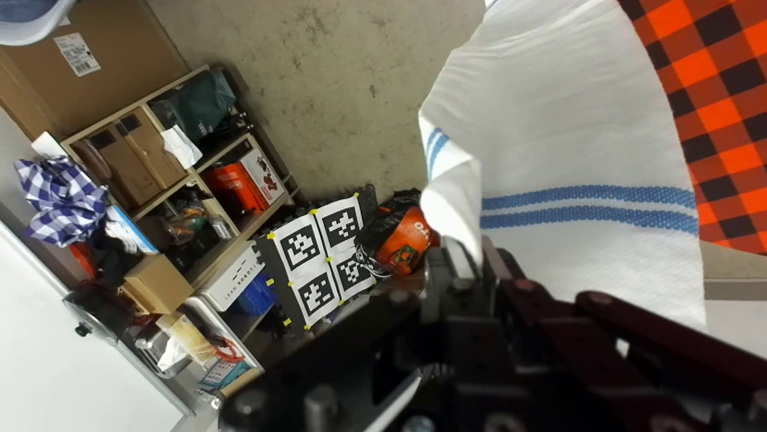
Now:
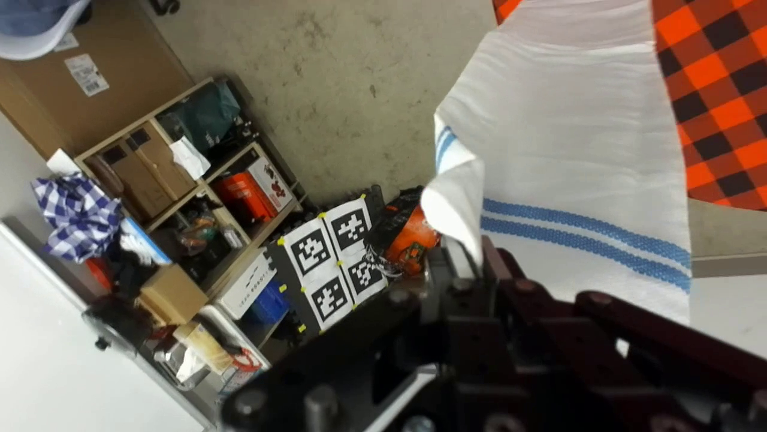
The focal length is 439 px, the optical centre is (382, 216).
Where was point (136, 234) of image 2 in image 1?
[123, 222]
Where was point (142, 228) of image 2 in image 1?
[128, 217]
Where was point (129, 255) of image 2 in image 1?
[114, 243]
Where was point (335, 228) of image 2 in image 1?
[326, 225]
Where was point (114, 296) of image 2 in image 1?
[97, 283]
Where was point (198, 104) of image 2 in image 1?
[192, 92]
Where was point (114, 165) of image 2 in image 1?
[102, 150]
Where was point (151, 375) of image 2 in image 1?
[131, 361]
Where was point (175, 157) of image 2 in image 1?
[166, 145]
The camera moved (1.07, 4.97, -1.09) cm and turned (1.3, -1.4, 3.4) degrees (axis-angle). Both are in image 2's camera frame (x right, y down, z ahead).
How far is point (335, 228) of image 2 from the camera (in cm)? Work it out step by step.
In image 1: (326, 225)
Lens distortion: small
Without the rotation = (326, 225) rotated by (-1.3, 1.4, -3.4) degrees = (338, 238)
Parallax in y = 238 − 228 = 10 px
Pixels from centre = 238 − 216 = 22 px
Depth = (focal length × move down − pixels from centre × move ahead) / parallax = (439 × 4.97 − 22 × (-1.09)) / 10 = (2181.83 − (-23.98)) / 10 = 2205.81 / 10 = 220.6 cm
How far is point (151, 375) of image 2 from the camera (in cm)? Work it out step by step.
In image 1: (131, 361)
Lens distortion: small
Without the rotation = (131, 361) rotated by (-1.3, 1.4, -3.4) degrees = (152, 384)
Parallax in y = 384 − 375 = 9 px, too small to triangulate
Depth by eye ≈ 182.7 cm
